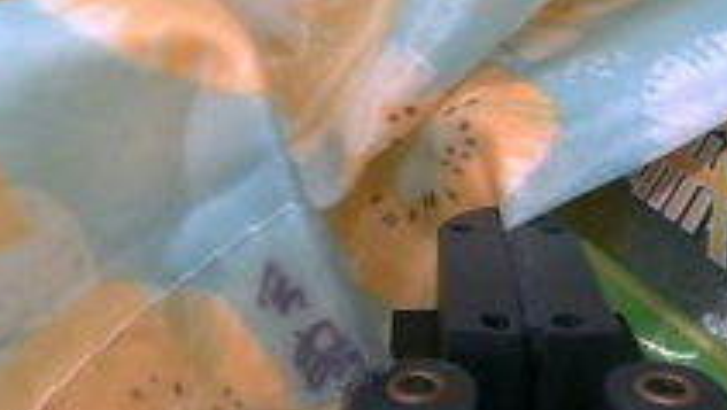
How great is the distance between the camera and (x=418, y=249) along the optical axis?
0.104 meters

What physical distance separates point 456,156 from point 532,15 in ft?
0.086

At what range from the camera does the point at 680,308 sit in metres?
0.118

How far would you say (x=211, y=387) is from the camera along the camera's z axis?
8.7cm

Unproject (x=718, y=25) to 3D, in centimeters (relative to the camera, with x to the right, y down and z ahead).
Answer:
(5.0, -2.5, 10.2)

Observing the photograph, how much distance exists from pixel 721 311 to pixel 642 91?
42 mm

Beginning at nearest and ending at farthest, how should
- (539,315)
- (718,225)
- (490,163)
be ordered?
(539,315) → (490,163) → (718,225)

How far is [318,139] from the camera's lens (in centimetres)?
10.1

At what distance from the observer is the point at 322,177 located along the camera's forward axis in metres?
0.099

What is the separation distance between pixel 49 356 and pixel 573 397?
0.058 m

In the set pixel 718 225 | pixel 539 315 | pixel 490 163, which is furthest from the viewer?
pixel 718 225

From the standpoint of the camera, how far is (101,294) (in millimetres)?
87

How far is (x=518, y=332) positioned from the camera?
7.5 centimetres

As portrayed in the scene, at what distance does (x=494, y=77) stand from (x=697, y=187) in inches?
1.97

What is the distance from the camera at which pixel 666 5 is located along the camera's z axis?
11.3 centimetres

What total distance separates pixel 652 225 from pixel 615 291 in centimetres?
1.6

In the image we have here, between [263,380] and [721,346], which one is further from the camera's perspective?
[721,346]

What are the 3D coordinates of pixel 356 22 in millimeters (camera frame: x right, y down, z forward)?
(-1, -25, 107)

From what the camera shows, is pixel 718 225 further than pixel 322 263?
Yes

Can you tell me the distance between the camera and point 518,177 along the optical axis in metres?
0.096

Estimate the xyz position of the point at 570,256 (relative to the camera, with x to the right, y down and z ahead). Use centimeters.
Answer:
(2.5, 0.6, 8.8)

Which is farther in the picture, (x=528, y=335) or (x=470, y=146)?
(x=470, y=146)
